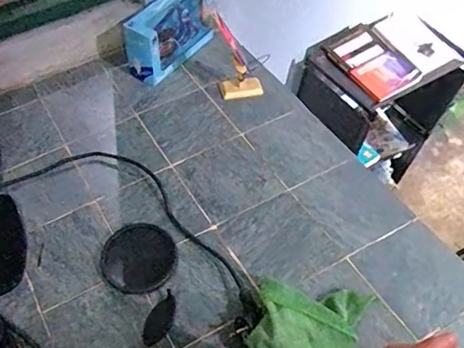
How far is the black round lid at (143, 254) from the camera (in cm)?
75.5
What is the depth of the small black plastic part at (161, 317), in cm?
70.5
